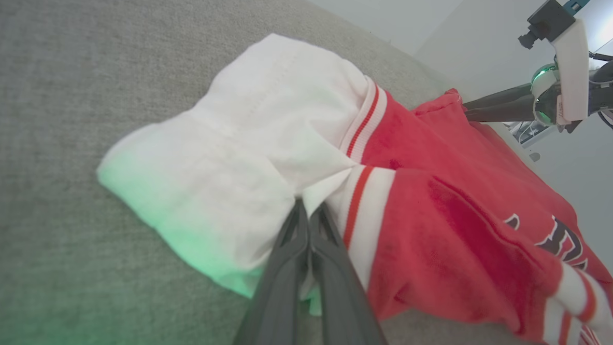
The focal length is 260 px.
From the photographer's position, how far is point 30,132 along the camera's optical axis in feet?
0.23

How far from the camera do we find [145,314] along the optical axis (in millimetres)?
67

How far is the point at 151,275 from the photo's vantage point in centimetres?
7.1

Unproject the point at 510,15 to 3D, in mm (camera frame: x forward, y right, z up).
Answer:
(601, 517, 398)

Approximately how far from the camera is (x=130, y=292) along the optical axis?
67mm

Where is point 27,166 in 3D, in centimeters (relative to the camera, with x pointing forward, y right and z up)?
(6.7, -7.6, 0.2)

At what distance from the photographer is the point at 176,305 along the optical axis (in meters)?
0.07

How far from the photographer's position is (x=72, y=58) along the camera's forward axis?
8.7cm

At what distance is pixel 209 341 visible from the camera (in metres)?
0.07

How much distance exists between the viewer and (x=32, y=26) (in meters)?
0.09

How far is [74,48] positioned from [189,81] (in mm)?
40

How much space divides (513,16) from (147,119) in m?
0.86

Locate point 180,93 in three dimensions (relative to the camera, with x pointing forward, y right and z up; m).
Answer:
(0.100, -0.050, 0.031)

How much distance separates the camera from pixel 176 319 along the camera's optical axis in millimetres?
69
